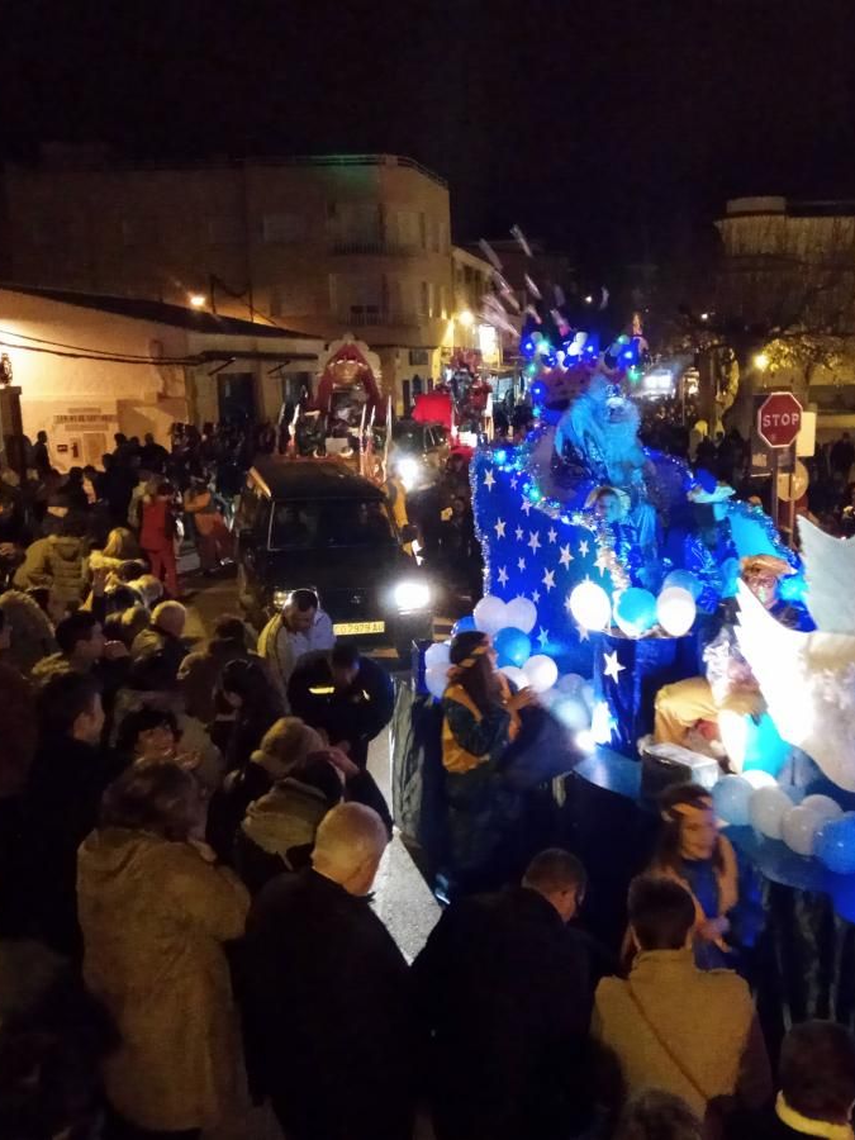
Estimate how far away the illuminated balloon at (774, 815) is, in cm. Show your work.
Edge pixels: (774, 784), (774, 839)
Real size ≈ 24.3 cm
Size in pixels = 839 - 784 = 55 px
Focal length ≈ 1200 px
Distance = focal length × real size / size in pixels = 1200 × 24.3 / 55 = 530.2 cm
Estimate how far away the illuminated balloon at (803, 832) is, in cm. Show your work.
Edge pixels: (809, 806), (792, 851)
Real size ≈ 20.2 cm
Size in pixels = √((809 - 792)² + (851 - 806)²) = 48 px
Distance = focal length × real size / size in pixels = 1200 × 20.2 / 48 = 505.0 cm
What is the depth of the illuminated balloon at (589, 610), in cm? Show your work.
Edge pixels: (589, 580), (589, 633)
Real size ≈ 30.7 cm
Size in pixels = 633 - 580 = 53 px
Distance = focal length × real size / size in pixels = 1200 × 30.7 / 53 = 695.1 cm
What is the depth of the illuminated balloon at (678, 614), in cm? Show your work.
Edge pixels: (676, 585), (676, 638)
Real size ≈ 29.3 cm
Size in pixels = 638 - 585 = 53 px
Distance = focal length × real size / size in pixels = 1200 × 29.3 / 53 = 663.4 cm
